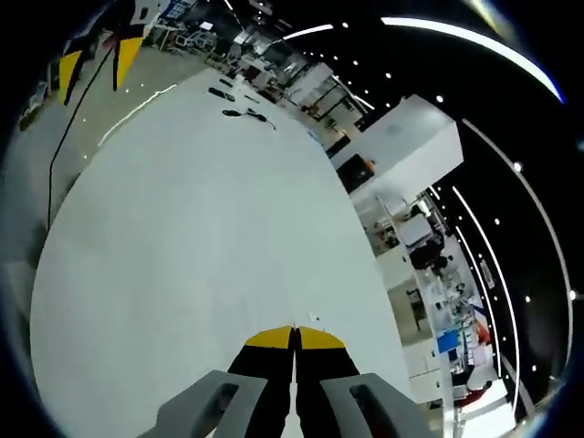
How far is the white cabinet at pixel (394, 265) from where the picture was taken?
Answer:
approximately 2094 mm
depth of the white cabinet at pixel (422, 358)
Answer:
approximately 1423 mm
